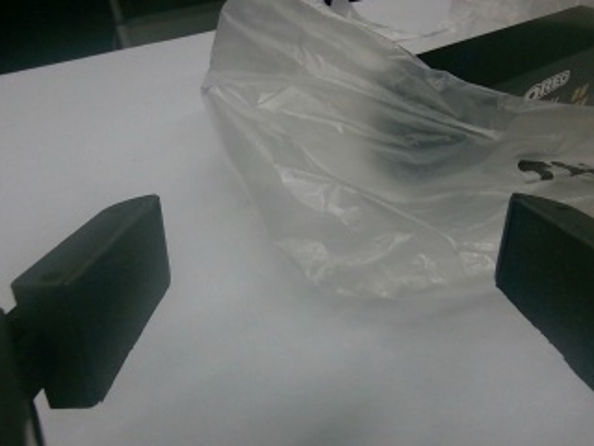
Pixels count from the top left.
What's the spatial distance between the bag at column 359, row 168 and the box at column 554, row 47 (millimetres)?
roughly 149 mm

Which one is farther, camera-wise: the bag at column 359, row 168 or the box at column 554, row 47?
the box

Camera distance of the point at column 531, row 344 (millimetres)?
roughly 150 mm

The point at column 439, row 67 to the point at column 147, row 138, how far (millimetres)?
roughly 193 mm

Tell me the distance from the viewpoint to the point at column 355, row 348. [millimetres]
roughly 152 mm

